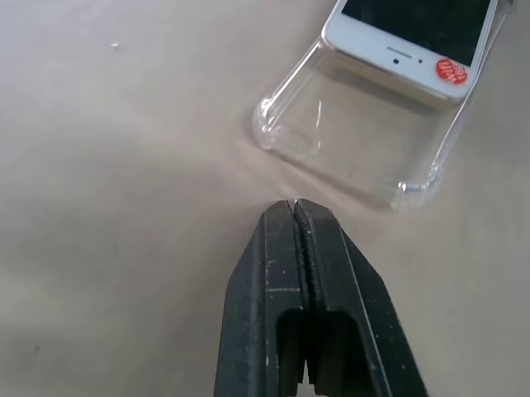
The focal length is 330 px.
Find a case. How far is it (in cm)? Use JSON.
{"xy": [374, 142], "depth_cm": 11.4}
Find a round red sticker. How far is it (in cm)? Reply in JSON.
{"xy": [453, 74], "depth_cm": 10.9}
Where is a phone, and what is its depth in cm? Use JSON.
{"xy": [418, 47], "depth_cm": 11.2}
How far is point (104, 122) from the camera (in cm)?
10.7
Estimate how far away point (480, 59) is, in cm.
11.3
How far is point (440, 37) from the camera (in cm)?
11.4
